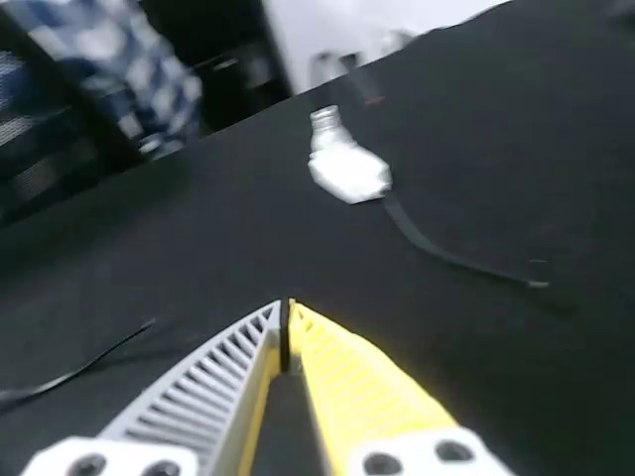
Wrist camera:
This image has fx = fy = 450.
Input: depth from camera for the outlet block located at (347,170)
[cm] Roughly is fine.
Output: 31 centimetres
Input: Is the camera closer to the spot at pixel (613,244) than to the spot at pixel (619,112)? True or false?
Output: true
Input: How far does the spot at pixel (472,143) lie from the point of view of this shot (cm)? Roughly is fine.
Output: 32 centimetres
Input: I wonder if the spot at pixel (24,295) is further away from the camera than the spot at pixel (422,41). True or false?
Output: false
Input: Estimate the distance that separates the spot at pixel (25,244) and the outlet block located at (347,170). [cm] Roughly is fine.
Output: 28 centimetres
Input: Estimate how far the spot at pixel (472,143) lies from the spot at pixel (97,95) in the physical scene. [cm] Roughly is fine.
Output: 38 centimetres
Input: what is distance of the spot at pixel (25,244) to the camera
[cm] Roughly is fine.
Output: 39 centimetres
Input: Estimate the distance from the camera to the spot at pixel (97,95). [cm] Roughly is fine.
Output: 47 centimetres
